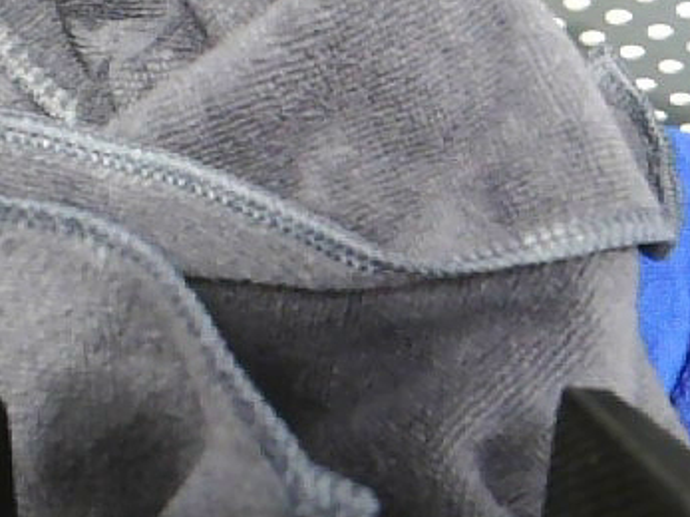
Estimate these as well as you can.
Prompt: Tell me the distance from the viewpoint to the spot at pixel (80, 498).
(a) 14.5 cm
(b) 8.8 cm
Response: (a)

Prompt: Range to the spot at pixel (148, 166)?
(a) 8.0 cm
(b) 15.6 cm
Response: (b)

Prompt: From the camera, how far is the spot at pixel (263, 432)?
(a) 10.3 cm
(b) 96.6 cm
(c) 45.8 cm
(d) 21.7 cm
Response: (a)

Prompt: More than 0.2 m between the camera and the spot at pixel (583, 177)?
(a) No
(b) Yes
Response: (a)

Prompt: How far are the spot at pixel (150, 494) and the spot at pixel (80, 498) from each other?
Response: 1.3 cm.

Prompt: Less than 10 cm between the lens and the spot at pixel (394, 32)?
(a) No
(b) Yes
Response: (a)

